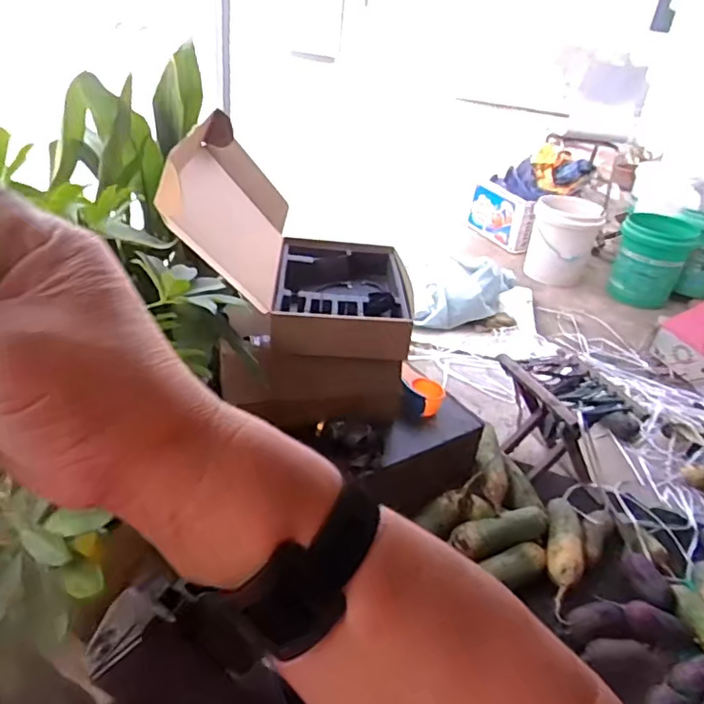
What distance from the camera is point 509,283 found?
2050mm

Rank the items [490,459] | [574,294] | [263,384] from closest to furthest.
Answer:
1. [263,384]
2. [490,459]
3. [574,294]

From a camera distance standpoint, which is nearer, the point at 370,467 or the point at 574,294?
the point at 370,467

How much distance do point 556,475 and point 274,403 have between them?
745 mm

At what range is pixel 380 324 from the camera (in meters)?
1.075

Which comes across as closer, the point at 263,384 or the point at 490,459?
the point at 263,384

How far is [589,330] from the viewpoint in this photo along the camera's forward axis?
1986mm

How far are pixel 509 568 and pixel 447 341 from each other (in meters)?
0.945

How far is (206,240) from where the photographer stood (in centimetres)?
101.8

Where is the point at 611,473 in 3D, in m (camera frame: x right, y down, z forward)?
(0.639, 0.299, 1.421)

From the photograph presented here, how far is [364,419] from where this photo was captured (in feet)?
3.776

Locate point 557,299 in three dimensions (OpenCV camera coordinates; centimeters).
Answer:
(76.3, -19.5, 213.5)

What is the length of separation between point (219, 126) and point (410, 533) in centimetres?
110.8

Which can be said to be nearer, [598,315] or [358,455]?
[358,455]

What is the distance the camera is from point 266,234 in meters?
1.216

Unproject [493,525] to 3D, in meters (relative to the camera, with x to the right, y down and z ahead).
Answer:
(0.279, 0.343, 1.139)

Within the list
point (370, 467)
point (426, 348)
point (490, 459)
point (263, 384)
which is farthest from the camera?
point (426, 348)

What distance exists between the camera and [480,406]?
1.624 meters

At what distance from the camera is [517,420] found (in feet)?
4.948

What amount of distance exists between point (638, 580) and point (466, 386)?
704mm

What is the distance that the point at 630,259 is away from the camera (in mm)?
1971

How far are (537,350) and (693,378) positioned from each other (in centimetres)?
44.9

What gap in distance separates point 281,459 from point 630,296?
2.090 meters
